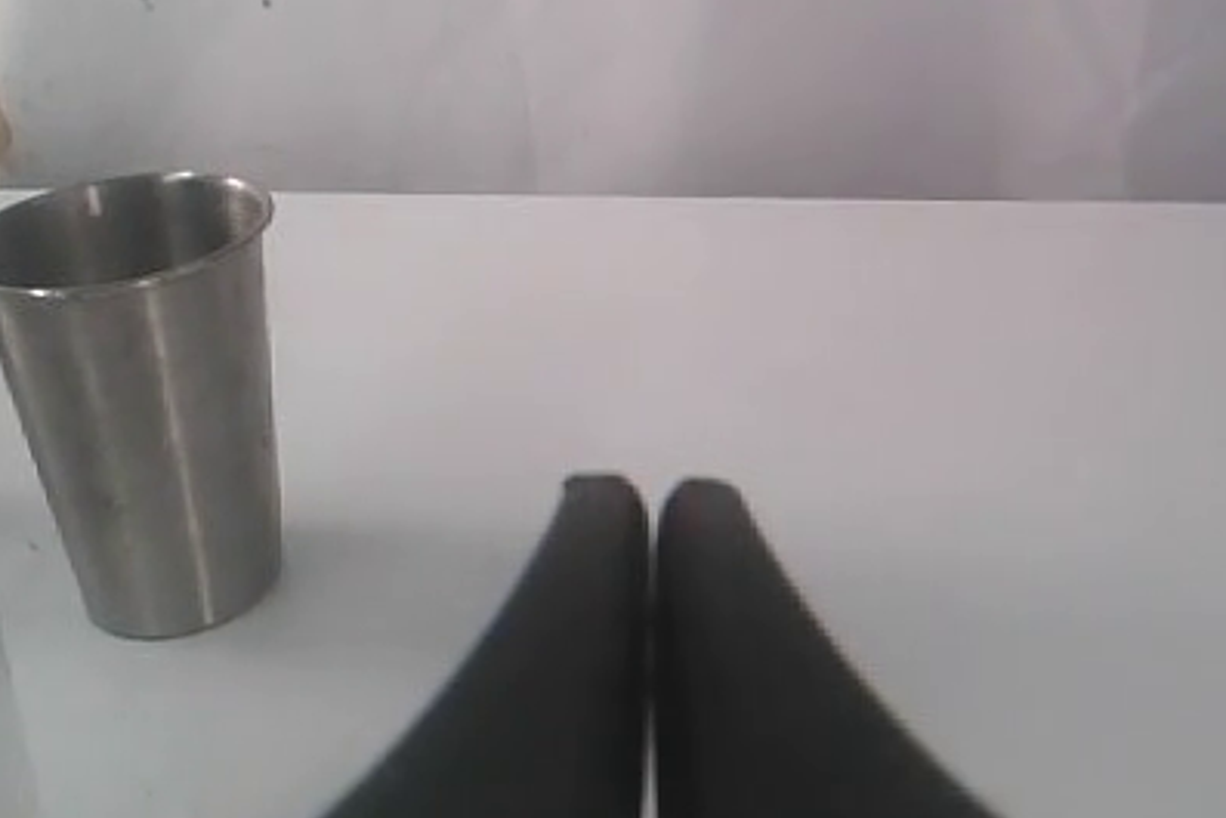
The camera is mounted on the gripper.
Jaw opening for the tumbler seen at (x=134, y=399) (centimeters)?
6.7
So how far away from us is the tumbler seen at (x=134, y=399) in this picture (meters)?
0.384
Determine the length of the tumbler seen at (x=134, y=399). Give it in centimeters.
13.0
